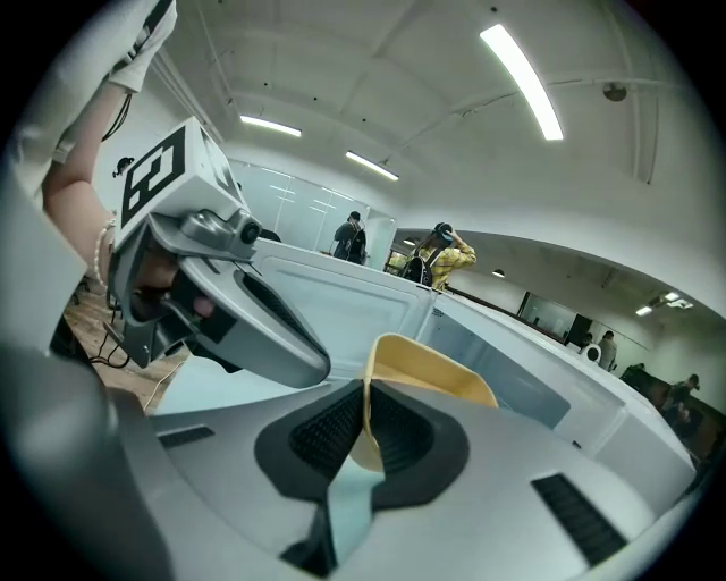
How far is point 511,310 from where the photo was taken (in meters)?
4.12

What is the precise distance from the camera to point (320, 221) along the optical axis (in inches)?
161.85

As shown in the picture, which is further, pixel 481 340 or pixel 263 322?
pixel 481 340

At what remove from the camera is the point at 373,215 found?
15.345ft

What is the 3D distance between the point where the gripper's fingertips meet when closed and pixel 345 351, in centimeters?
24.5

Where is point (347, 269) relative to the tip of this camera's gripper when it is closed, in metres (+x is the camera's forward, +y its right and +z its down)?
(0.181, -0.023, -0.090)

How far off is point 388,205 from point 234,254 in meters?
5.11

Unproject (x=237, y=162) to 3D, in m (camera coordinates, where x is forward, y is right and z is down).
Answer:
(2.928, -3.034, -3.063)

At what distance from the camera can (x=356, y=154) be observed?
2780 millimetres

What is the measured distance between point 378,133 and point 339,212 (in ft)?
6.87

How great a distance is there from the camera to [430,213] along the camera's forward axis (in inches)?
151.97

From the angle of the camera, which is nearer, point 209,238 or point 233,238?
point 209,238

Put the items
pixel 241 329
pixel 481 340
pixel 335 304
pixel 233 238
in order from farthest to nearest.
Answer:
pixel 481 340 > pixel 335 304 > pixel 233 238 > pixel 241 329

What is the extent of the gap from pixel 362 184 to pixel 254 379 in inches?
192.86

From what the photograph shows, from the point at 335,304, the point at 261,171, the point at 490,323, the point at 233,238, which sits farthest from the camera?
the point at 261,171

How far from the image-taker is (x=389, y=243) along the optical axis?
5.08 m

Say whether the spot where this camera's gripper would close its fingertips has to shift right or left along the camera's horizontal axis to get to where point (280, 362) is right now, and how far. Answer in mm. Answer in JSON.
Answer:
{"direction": "left", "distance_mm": 41}

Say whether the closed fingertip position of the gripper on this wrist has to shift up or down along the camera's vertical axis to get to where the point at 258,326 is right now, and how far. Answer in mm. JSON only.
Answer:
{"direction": "up", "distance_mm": 35}

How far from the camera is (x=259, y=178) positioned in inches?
128.41

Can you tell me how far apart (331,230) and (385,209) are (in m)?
1.64

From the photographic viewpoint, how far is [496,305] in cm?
456.4

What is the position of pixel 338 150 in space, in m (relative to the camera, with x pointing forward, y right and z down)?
(3.620, -0.680, -3.607)

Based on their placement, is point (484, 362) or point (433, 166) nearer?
point (484, 362)

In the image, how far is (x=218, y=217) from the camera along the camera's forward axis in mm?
90

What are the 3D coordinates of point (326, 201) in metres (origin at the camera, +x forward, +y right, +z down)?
(4.000, -0.993, -2.290)

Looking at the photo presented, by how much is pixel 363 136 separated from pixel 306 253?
4382 mm

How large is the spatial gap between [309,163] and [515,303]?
674.3 cm
